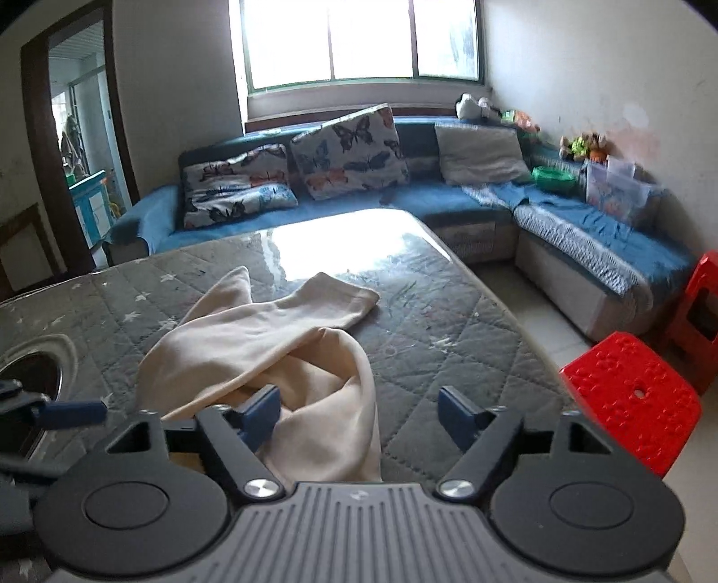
Which of the two, pixel (243, 128) or the garment located at (278, 341), is further from the camera?
Answer:
pixel (243, 128)
Which of the two, pixel (271, 222) or pixel (356, 255), is further from the camera?
Answer:
pixel (271, 222)
Which of the two, pixel (308, 331) or pixel (624, 223), is further from the camera?
Answer:
pixel (624, 223)
Which of the two, pixel (267, 158) or pixel (622, 180), is further from the camera?
Answer:
pixel (267, 158)
